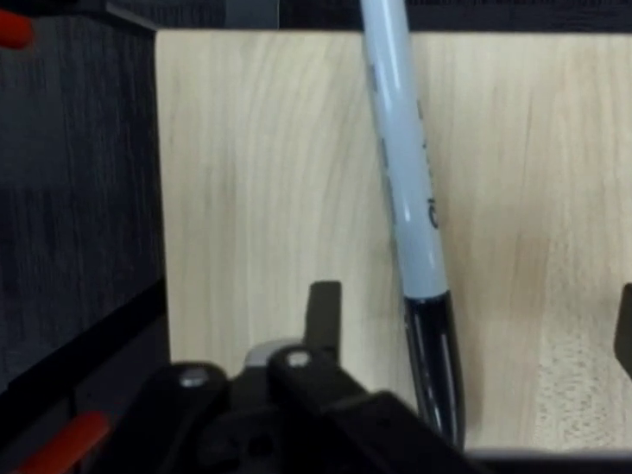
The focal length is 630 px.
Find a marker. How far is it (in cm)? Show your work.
Position in the image: (395, 104)
Opposite edges: (390, 207), (435, 200)
Span in pixels = √((435 − 390)² + (207 − 200)²) = 46 px
Actual span ≈ 1.2 cm
Distance from the camera = focal length × actual span / span in pixels = 630 × 1.2 / 46 = 16.4 cm
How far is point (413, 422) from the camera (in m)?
0.094
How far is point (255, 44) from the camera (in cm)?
17.3
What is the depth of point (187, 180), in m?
0.184
